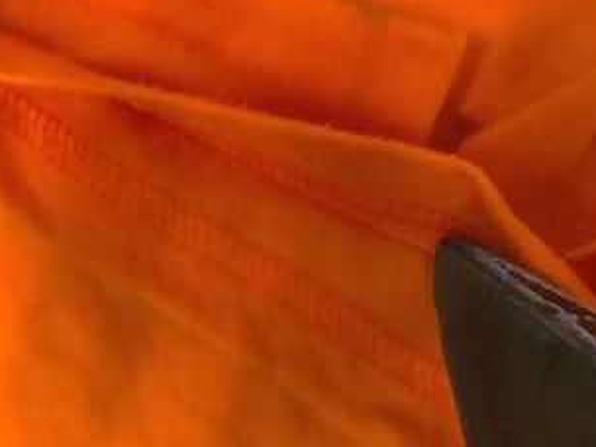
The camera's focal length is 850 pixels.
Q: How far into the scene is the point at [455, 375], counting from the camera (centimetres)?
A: 14.4
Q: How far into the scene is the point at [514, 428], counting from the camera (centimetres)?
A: 12.0
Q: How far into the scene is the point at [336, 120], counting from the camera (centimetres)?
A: 15.2
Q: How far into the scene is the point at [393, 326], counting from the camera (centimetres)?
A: 15.7
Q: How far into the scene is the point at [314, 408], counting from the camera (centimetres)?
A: 16.1
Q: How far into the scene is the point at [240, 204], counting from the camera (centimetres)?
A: 15.9
